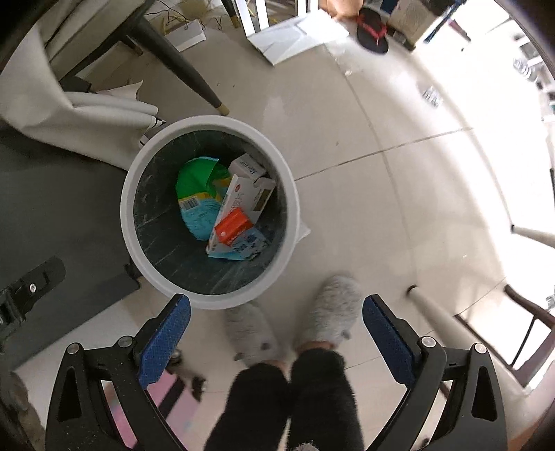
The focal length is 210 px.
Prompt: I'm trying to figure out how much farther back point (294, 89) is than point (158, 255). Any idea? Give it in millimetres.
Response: 131 millimeters

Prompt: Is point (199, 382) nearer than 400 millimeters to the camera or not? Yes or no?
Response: no

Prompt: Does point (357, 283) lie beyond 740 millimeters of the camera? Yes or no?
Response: no

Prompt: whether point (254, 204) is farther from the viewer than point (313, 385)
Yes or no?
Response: no

